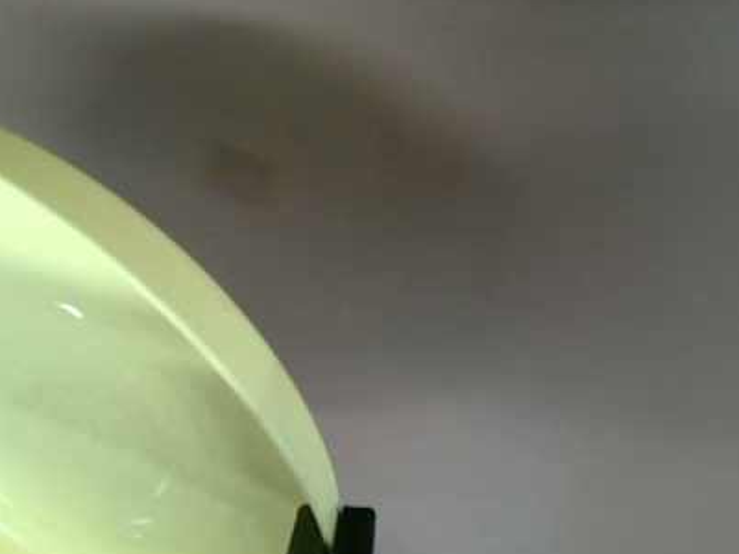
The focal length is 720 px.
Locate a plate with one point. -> column 34, row 399
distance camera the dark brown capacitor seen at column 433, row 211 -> No dark brown capacitor in view, so I can't say.
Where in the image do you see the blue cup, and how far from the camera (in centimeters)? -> I don't see the blue cup anywhere in the frame.
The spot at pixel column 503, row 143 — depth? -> It's roughly 26.5 cm from the lens.
